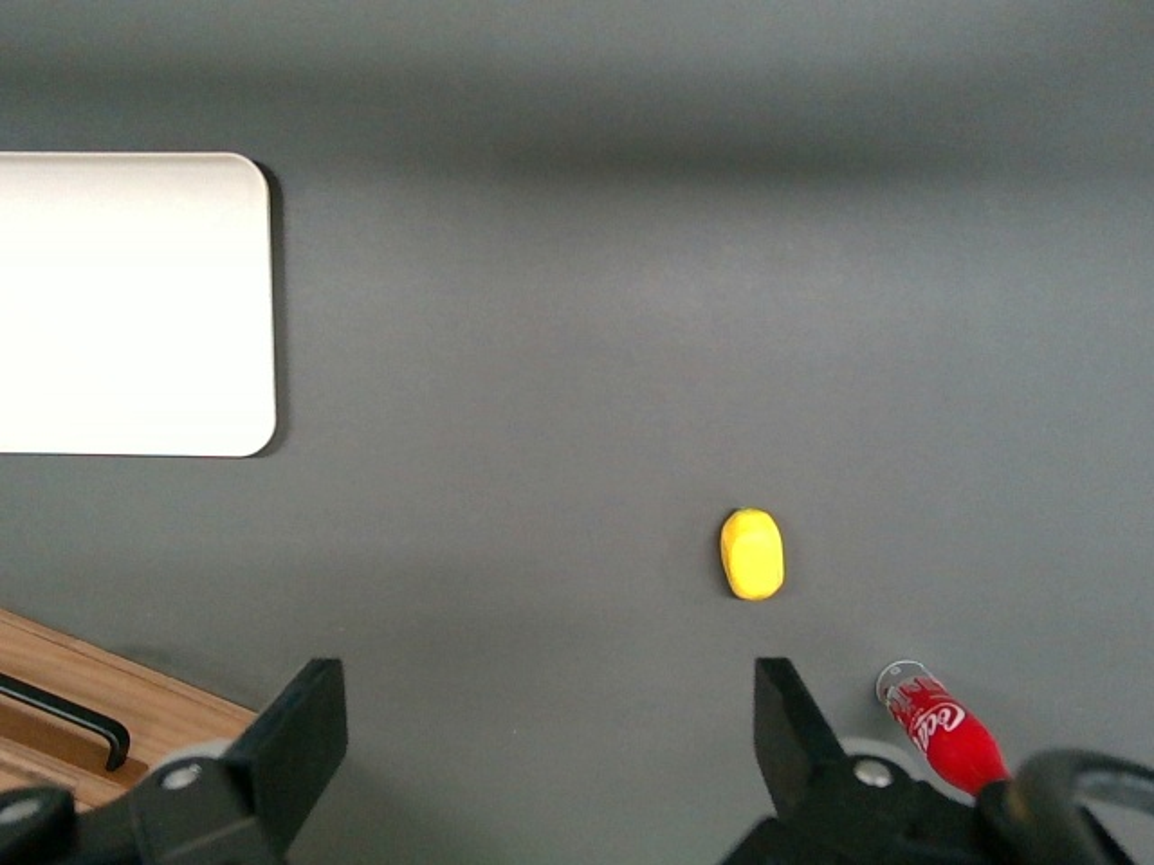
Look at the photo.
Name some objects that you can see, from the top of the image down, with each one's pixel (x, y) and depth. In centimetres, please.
white rectangular board: [136, 289]; 61.8 cm
yellow oval object: [752, 548]; 58.3 cm
wooden drawer box: [163, 714]; 60.2 cm
red coca-cola bottle: [954, 743]; 51.0 cm

